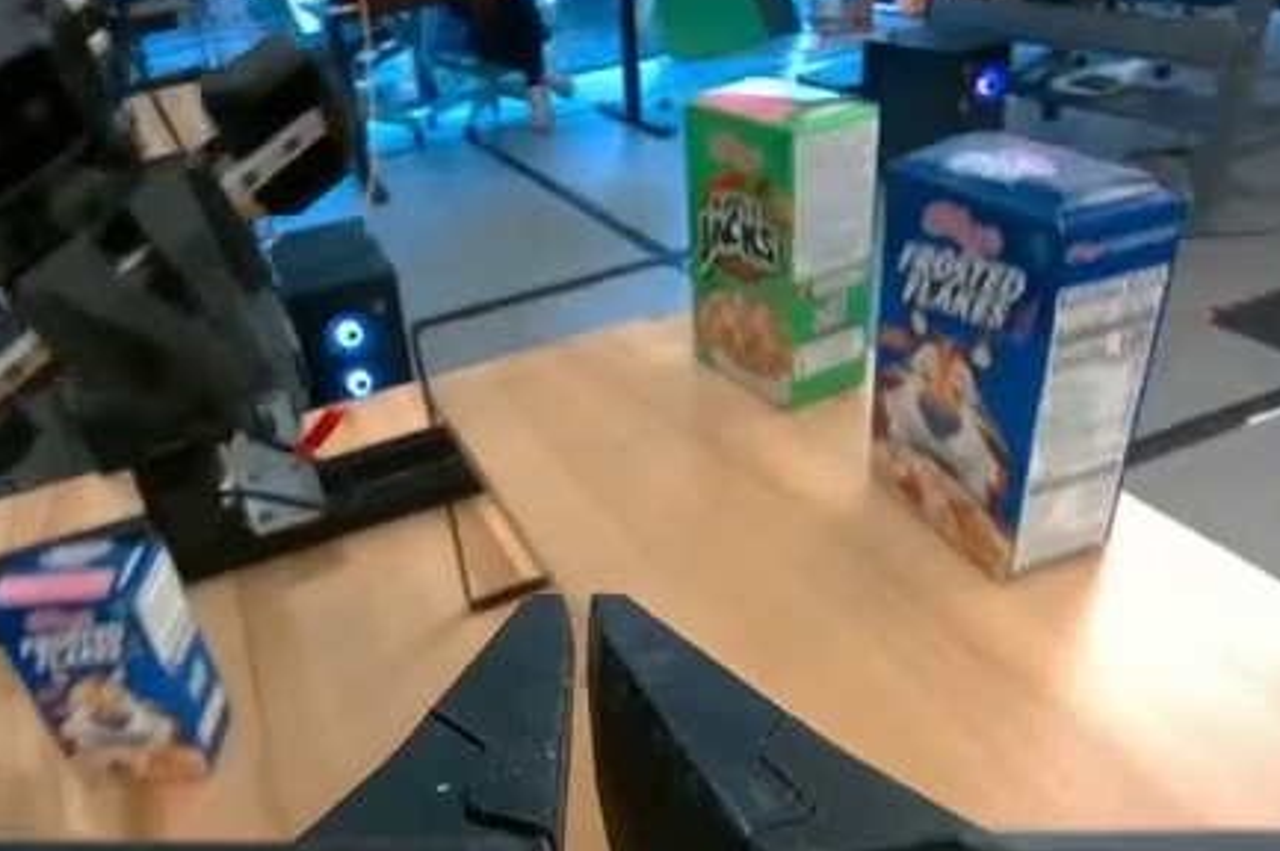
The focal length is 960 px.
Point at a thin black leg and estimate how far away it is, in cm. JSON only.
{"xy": [631, 113], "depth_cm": 460.8}
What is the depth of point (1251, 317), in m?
2.303
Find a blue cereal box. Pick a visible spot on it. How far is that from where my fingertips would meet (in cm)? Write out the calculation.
Where the fingertips would meet: pixel (596, 645), depth ≈ 10.9 cm
Blue cereal box: pixel (1030, 231), depth ≈ 25.5 cm
Forward = object depth - fingertip depth = 25.5 - 10.9 = 14.6 cm
Right of the fingertips ≈ 13.0 cm
Down from the fingertips ≈ -8.5 cm
Total distance = sqrt(forward^2 + right^2 + down^2) = sqrt(14.6^2 + 13.0^2 + (-8.5)^2) = 21.3 cm
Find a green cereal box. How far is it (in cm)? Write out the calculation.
Position in the image: (781, 137)
Opposite edges: (781, 81), (781, 406)
Span in pixels = 406 - 81 = 325 px
Real span ≈ 13.0 cm
Distance = focal length * real span / span in pixels = 960 * 13.0 / 325 = 38.4 cm
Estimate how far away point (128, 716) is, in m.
0.457
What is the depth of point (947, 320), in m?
0.297
